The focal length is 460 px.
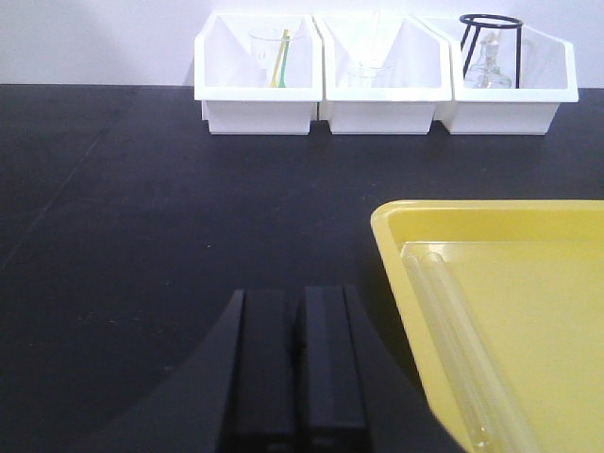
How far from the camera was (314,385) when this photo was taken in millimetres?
79

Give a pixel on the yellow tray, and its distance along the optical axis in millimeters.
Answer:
[529, 311], 341 millimeters

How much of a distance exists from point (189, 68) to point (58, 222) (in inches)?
16.47

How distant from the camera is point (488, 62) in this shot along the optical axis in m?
0.658

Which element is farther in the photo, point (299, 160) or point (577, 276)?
point (299, 160)

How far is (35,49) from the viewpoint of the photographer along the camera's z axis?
73.5 centimetres

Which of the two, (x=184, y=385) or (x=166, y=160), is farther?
(x=166, y=160)

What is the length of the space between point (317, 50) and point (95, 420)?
0.459m

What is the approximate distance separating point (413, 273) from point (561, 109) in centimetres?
50.8

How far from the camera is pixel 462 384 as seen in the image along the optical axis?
11.25 inches

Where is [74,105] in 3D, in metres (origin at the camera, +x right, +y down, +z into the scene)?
(-0.318, -0.147, 0.683)

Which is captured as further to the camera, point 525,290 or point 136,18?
point 136,18

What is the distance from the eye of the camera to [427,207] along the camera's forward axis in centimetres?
39.8

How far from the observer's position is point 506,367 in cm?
29.9

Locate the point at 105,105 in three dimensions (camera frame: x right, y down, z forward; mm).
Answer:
(-274, -148, 686)

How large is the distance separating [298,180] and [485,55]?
0.349 metres

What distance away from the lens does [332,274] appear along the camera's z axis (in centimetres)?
36.8

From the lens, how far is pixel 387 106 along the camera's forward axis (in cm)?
58.5
